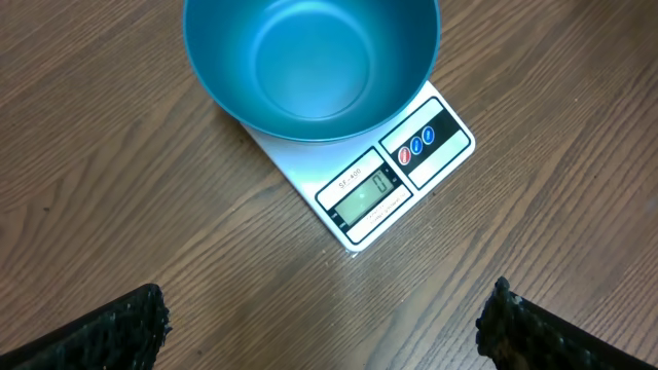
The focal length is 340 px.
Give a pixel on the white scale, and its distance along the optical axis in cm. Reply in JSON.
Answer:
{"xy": [396, 185], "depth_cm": 28.8}

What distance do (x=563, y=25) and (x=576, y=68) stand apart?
4.8 centimetres

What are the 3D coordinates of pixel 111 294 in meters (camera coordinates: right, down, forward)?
(-0.185, 0.092, 0.280)

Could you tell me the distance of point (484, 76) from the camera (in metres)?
0.33

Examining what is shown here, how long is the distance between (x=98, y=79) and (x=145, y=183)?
0.11 meters

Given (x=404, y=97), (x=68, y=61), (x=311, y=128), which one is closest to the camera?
(x=404, y=97)

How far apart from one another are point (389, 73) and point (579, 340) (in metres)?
0.23

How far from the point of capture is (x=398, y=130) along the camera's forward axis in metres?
0.29

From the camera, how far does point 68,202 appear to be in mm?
290

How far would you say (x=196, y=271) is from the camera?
286mm

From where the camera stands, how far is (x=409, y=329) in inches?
11.30

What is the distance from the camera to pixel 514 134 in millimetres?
318

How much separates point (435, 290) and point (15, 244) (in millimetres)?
364

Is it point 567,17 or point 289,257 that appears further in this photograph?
point 567,17

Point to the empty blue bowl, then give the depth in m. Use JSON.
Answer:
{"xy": [309, 62], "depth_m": 0.276}

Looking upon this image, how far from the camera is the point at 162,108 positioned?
12.07 inches

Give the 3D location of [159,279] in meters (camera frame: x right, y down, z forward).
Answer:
(-0.146, 0.080, 0.284)

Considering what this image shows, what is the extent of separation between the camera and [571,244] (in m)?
0.30

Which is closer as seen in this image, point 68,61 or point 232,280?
point 232,280
